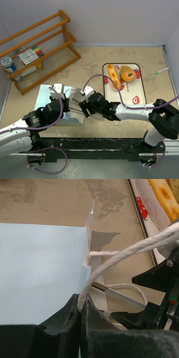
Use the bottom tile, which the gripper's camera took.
Of the point at <156, 301> and the paper bag at <4, 261>, the camera is closer to the paper bag at <4, 261>.
From the camera's viewpoint, the closer of the point at <10, 230> and the point at <127, 327> is the point at <127, 327>.
Looking at the point at <128, 214> and the point at <8, 282>, the one further back is the point at <128, 214>.
In camera coordinates, the point at <57, 188> has a depth of 380 mm.
The segment joining the point at <156, 301> and the paper bag at <4, 261> has a length of 317 mm.
The camera is separated from the point at <31, 198> by 355 mm.
The direct distance between the point at <57, 188> and the point at <128, 214> works out to 184 mm.
